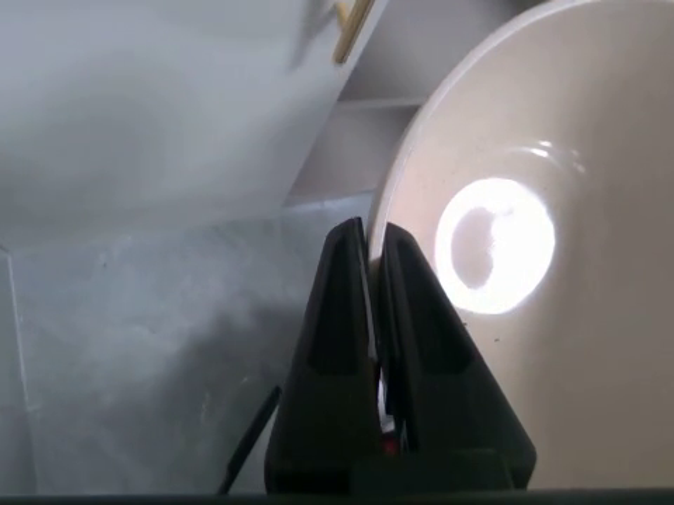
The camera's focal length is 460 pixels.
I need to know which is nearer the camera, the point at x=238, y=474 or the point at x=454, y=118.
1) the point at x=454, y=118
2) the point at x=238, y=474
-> 1)
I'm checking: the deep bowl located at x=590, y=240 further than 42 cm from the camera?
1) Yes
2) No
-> 2)
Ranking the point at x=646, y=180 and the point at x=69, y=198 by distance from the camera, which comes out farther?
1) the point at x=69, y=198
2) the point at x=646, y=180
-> 1)
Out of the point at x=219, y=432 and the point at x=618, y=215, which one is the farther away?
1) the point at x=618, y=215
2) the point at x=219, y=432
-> 2)
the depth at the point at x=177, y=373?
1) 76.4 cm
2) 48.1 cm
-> 1)
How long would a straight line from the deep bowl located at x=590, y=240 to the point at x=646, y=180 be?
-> 2.8 cm
